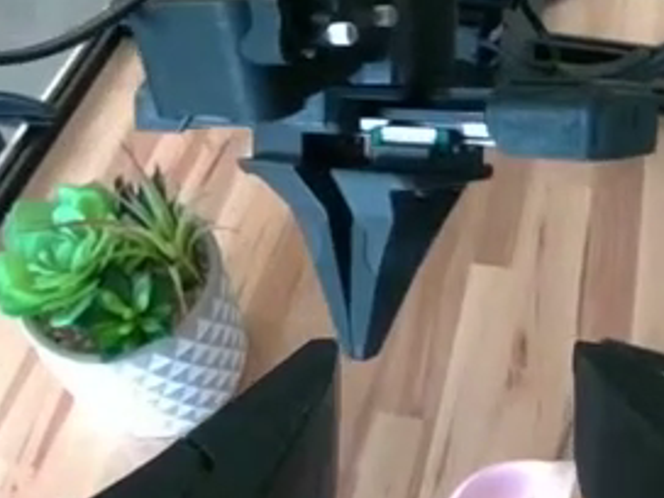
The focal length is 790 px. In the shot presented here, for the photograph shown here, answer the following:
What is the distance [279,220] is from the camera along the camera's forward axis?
2.256ft

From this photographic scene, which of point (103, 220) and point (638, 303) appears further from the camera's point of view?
point (638, 303)

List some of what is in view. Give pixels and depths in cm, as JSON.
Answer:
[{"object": "small potted green plant", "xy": [111, 286], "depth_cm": 48.8}]

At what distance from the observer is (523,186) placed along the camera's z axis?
68.9 centimetres

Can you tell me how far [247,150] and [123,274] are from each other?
0.27m

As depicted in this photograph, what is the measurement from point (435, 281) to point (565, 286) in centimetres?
10.4

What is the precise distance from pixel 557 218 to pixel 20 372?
449mm

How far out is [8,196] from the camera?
0.72 m

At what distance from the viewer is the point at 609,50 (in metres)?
0.76

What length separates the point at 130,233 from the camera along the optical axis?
492 millimetres

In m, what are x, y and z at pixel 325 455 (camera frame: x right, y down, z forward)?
(-0.001, 0.024, 0.092)

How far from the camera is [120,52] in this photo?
83.2 centimetres

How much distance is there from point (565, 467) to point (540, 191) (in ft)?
0.87

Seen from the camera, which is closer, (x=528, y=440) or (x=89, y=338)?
(x=89, y=338)

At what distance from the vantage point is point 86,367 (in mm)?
485

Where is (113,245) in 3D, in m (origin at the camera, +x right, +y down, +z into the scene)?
(-0.131, -0.002, 0.491)

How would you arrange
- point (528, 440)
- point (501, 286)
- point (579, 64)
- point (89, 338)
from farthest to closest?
point (579, 64) → point (501, 286) → point (528, 440) → point (89, 338)

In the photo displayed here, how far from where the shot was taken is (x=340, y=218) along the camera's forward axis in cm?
26.8
